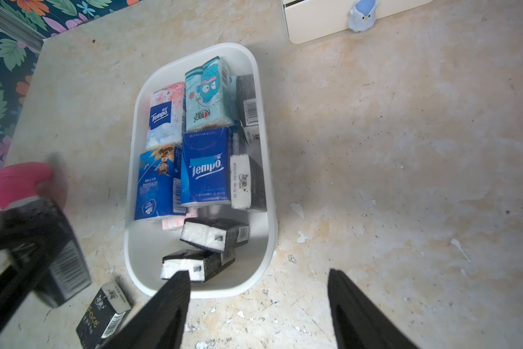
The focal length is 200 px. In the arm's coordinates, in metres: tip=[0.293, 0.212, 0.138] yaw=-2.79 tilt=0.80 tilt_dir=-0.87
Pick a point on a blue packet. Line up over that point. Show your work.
Blue packet: at (157, 199)
Spot straight below the gripper: (289, 254)
Gap right in the picture ≈ -0.123 m
Gap up in the picture ≈ 0.050 m
Picture right, in the arm's axes = (cos(yaw), sin(yaw)) = (cos(-2.79), sin(-2.79)) = (-0.939, -0.344)
Picture up, in the arm's axes = (-sin(yaw), cos(yaw)) = (0.344, -0.939)
Move = gap right × picture right + gap up × picture up = -0.123 × (-0.939, -0.344) + 0.050 × (0.344, -0.939) = (0.133, -0.005) m
New position = tip + move = (0.293, 0.212) + (0.133, -0.005) = (0.426, 0.207) m
Distance to move = √(0.133² + (-0.005)²) = 0.133 m
Lined up before the move (within 0.02 m)? 0.133 ≥ 0.02, so no
